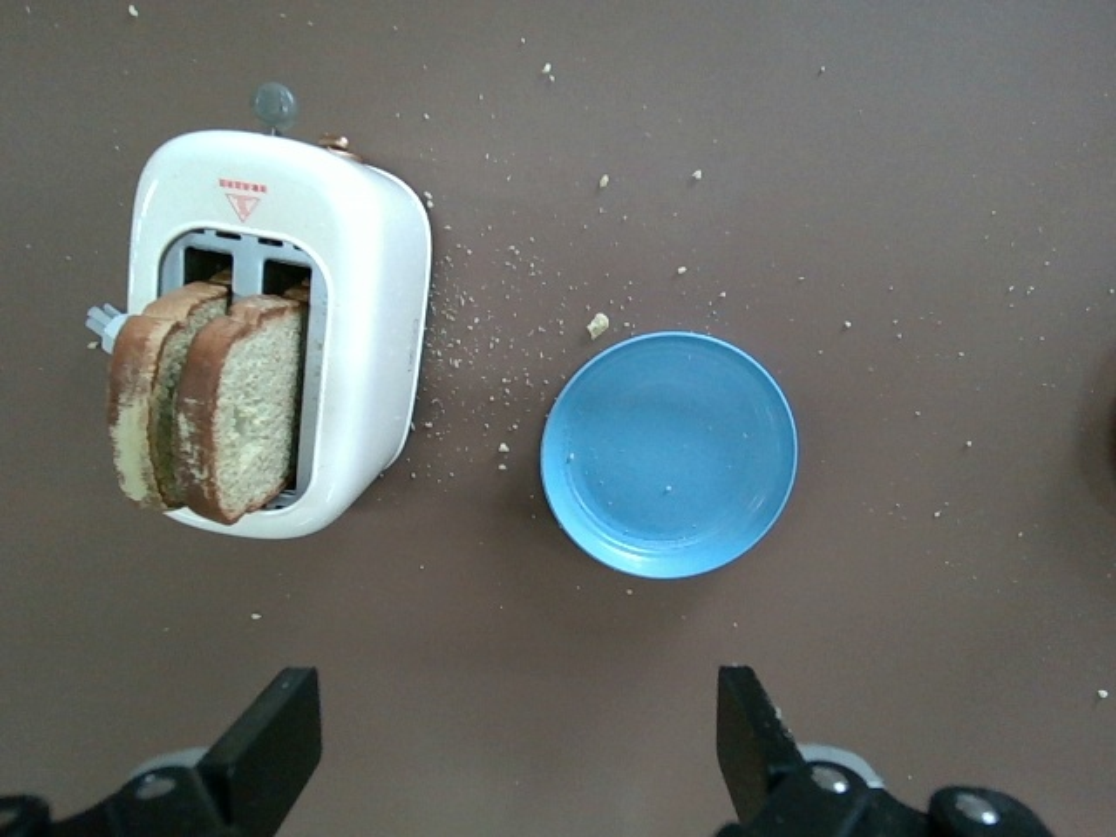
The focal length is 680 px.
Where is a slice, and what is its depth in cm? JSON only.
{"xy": [241, 374], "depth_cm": 31.1}
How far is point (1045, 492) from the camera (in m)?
0.553
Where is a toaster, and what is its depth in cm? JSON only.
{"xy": [276, 210], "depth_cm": 33.9}
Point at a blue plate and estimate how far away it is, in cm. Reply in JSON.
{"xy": [668, 440], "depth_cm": 53.3}
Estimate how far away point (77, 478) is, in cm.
54.0
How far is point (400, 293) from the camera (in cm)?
41.5
